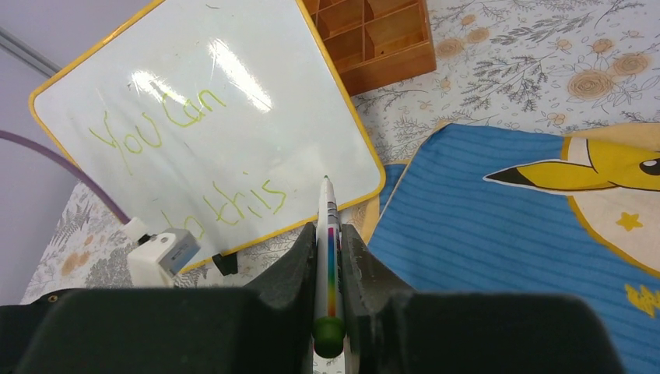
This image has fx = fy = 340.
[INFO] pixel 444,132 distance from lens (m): 0.38
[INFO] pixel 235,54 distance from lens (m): 0.33
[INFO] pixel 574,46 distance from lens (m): 0.39
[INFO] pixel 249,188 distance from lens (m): 0.40
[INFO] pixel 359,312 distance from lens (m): 0.06
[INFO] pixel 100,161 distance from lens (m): 0.41
